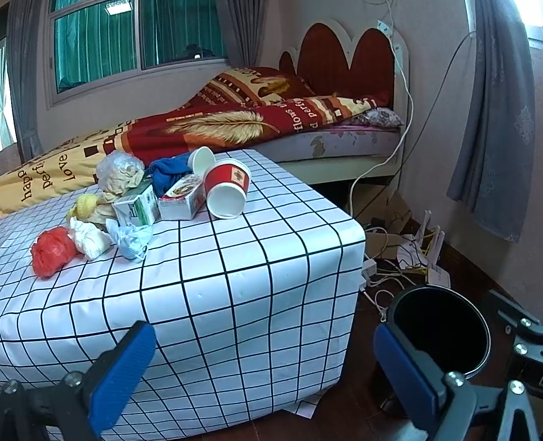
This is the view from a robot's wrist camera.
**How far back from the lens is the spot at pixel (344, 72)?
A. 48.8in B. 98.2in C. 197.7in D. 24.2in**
A

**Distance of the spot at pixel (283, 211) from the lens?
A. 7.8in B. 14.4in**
B

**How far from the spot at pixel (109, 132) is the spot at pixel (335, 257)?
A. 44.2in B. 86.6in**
A

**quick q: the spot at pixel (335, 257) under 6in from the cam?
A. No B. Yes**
A

